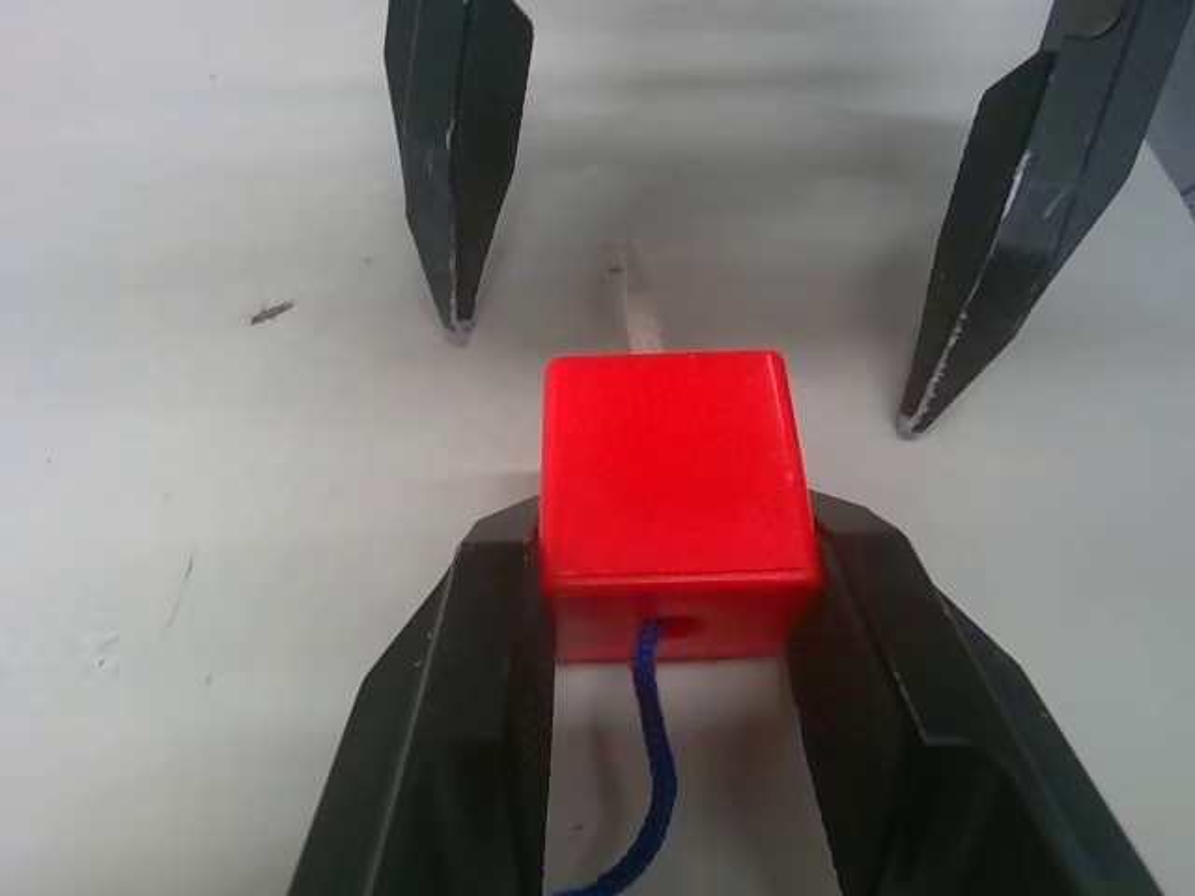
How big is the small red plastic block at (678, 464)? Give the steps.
Actual size ≈ 3.7 cm
Endpoints: (676, 353), (683, 657)
Size in the image = √((683 − 676)² + (657 − 353)²) = 304 px
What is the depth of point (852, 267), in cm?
12.8
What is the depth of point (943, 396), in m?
0.104
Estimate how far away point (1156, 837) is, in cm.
8.4
